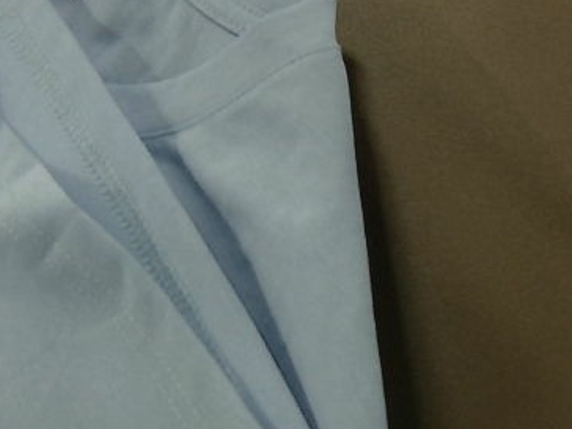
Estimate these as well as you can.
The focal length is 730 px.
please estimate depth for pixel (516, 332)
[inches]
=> 8 inches.
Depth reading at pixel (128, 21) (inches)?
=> 10 inches.
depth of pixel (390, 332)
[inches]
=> 8 inches.
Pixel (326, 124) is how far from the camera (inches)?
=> 8 inches.
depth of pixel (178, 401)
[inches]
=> 8 inches.
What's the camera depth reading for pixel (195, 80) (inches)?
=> 9 inches.
